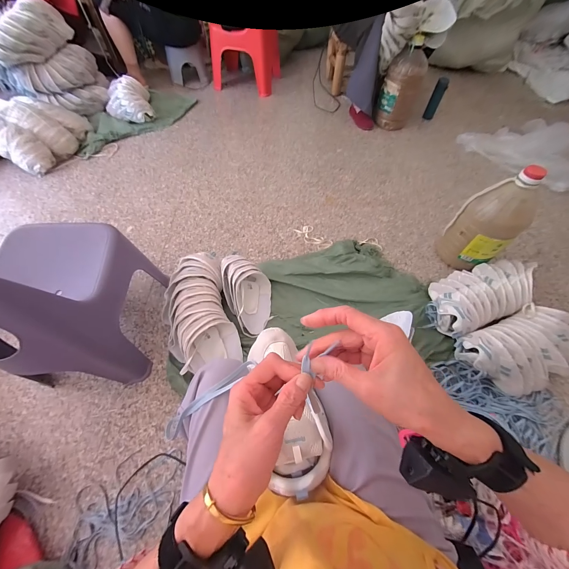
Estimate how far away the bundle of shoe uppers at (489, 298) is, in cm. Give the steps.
Endpoints: (428, 312), (537, 265)
True size ≈ 43.6 cm
Size in the image = √((537 - 428)² + (312 - 265)²) = 119 px
Focal length ≈ 260 px
Distance = focal length · true size / size in the image = 260 · 43.6 / 119 = 95.3 cm
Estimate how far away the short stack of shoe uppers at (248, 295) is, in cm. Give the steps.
Endpoints: (244, 257), (251, 336)
True size ≈ 29.3 cm
Size in the image = √((251 - 244)² + (336 - 257)²) = 79 px
Distance = focal length · true size / size in the image = 260 · 29.3 / 79 = 96.4 cm
